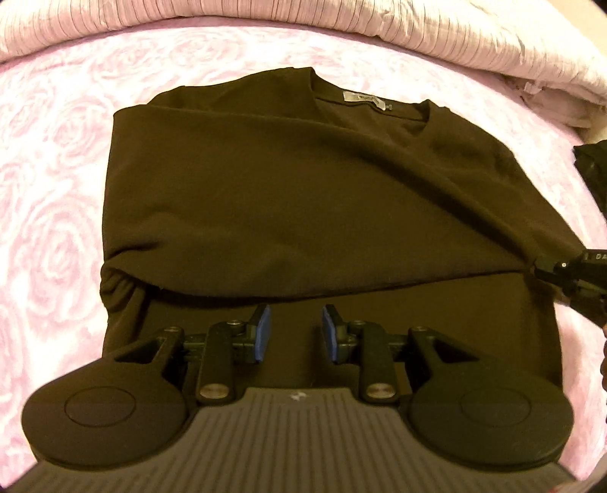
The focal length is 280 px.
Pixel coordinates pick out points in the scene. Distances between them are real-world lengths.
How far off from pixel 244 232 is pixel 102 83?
12.11 inches

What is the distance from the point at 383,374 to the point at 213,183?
0.18 meters

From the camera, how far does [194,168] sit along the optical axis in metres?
0.21

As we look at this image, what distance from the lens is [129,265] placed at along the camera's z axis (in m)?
0.17

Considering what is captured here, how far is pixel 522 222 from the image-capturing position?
0.823ft

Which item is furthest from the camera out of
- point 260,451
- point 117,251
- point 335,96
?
point 335,96

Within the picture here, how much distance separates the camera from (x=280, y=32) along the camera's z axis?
1.103 ft

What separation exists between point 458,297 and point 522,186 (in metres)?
0.22

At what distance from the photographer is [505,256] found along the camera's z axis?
0.771 ft

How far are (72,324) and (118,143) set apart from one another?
163 mm

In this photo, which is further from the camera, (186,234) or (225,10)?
(225,10)

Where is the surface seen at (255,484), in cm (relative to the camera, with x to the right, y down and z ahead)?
(-0.8, 4.2, 3.5)

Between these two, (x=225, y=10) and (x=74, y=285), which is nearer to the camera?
(x=74, y=285)

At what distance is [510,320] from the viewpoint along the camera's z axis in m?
0.21

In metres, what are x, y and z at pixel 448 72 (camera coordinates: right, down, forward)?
(0.278, -0.325, 0.398)

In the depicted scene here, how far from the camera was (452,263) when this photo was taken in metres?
0.22

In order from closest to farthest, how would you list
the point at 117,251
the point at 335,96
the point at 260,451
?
1. the point at 260,451
2. the point at 117,251
3. the point at 335,96

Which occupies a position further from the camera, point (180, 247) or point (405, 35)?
point (405, 35)

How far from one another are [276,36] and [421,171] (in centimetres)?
30.0

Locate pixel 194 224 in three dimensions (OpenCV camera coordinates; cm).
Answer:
(-7.5, -1.5, 19.1)

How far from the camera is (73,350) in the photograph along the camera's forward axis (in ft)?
0.51

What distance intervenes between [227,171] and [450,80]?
1.439 ft

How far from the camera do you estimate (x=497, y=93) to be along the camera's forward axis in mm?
430
